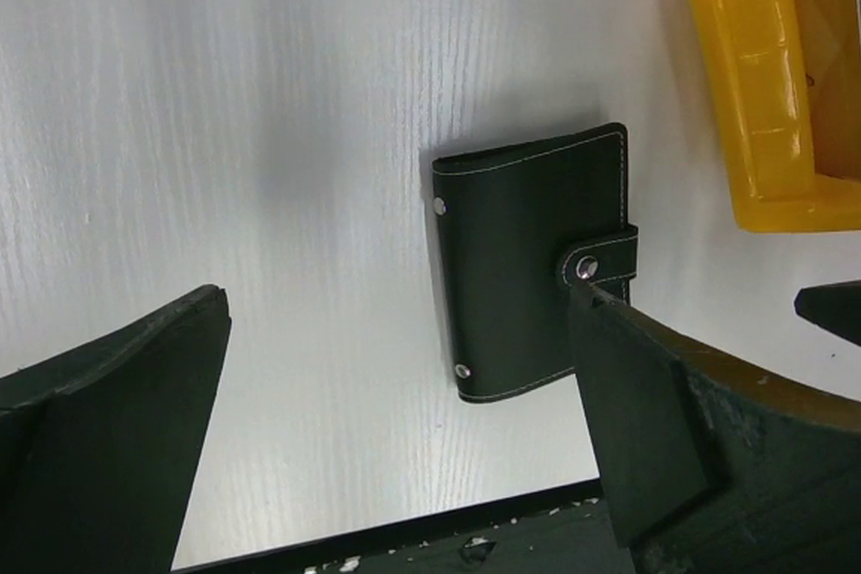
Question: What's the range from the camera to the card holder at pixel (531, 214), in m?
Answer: Roughly 0.220 m from the viewpoint.

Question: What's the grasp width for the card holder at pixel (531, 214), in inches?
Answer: Best guess: 3.2 in.

